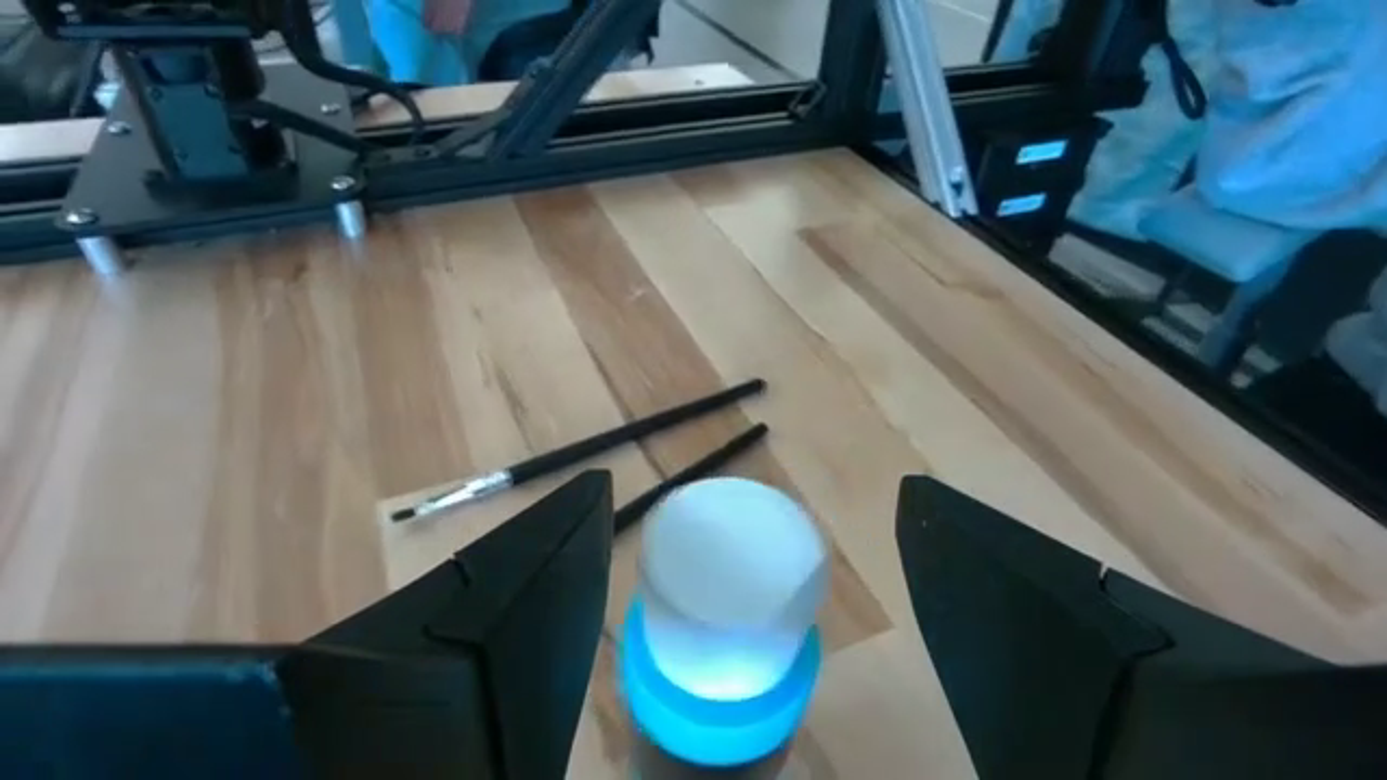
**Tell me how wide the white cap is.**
27 millimeters.

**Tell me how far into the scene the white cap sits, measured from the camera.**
101 millimeters.

